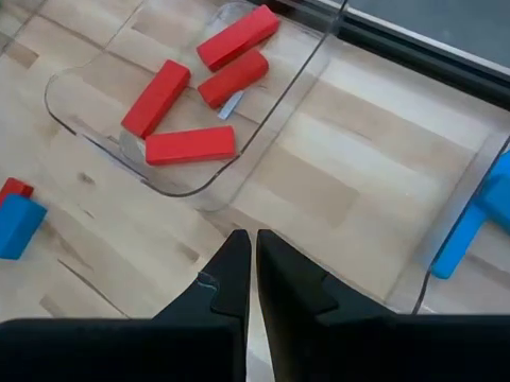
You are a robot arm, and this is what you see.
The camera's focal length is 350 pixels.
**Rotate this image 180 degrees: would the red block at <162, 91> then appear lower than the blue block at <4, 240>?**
Yes.

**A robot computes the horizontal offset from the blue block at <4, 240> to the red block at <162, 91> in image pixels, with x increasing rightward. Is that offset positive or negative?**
Positive.

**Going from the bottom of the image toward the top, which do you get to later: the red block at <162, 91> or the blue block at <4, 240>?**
The red block.

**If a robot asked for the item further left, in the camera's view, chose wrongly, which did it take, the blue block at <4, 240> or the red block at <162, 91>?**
The red block.

